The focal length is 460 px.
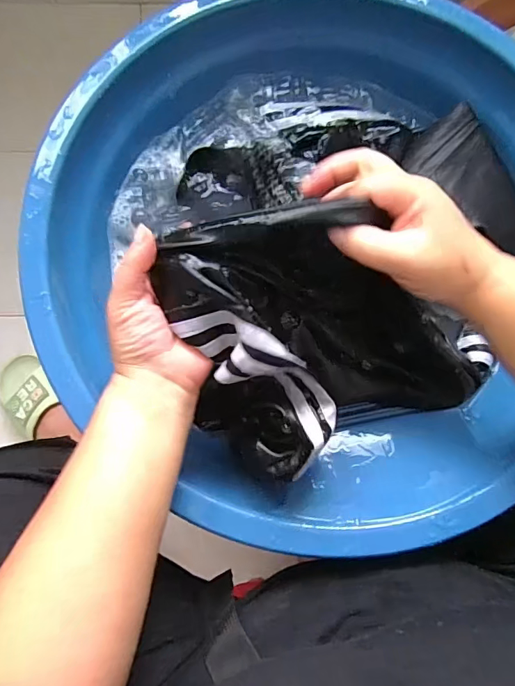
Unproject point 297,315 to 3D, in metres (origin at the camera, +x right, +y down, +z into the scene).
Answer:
(0.031, -0.021, 0.355)

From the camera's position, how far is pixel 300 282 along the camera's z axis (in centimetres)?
35.3

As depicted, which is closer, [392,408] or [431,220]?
[431,220]

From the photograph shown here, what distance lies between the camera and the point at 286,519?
34.0 centimetres

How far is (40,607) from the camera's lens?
0.804 ft

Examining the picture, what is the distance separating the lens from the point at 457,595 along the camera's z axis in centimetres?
29.4

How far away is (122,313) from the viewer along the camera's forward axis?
0.294 meters

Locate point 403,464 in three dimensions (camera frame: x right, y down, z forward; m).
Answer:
(0.114, 0.095, 0.362)

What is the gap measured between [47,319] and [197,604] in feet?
0.825

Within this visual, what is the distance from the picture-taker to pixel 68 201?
1.281 ft

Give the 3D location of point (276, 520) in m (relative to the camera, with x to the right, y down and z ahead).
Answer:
(0.014, 0.129, 0.339)

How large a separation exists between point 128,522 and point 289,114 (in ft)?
1.349

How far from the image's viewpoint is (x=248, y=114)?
1.557 ft

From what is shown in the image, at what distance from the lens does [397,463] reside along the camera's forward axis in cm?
36.3

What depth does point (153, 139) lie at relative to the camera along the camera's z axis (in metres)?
0.469

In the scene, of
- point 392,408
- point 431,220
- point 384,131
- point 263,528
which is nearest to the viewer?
point 431,220

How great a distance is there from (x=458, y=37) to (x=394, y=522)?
43.5 cm

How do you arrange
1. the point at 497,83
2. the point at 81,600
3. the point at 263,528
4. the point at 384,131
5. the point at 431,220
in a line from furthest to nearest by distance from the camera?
the point at 384,131 → the point at 497,83 → the point at 263,528 → the point at 431,220 → the point at 81,600

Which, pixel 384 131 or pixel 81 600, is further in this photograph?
pixel 384 131

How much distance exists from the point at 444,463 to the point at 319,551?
118mm

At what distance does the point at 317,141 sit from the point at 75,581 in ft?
1.385

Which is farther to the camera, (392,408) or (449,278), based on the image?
(392,408)

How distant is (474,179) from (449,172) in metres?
0.024
